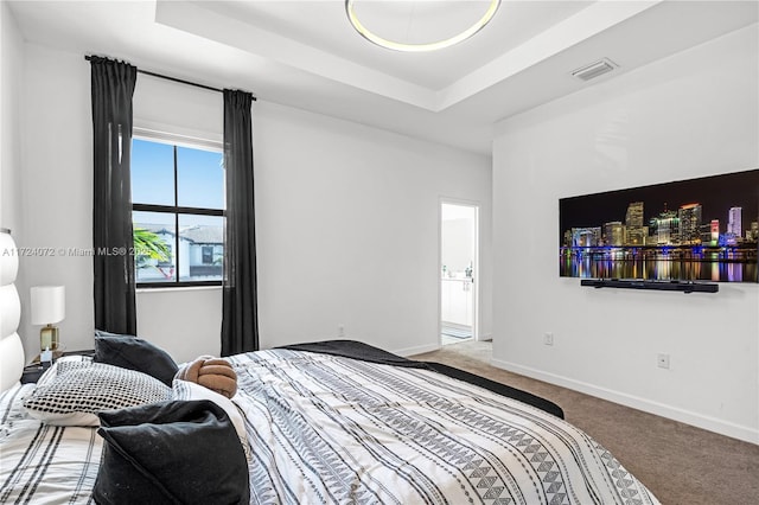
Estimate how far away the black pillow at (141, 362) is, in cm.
178.3
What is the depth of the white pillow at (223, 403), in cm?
143.4
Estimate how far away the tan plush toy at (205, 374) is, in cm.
167.0
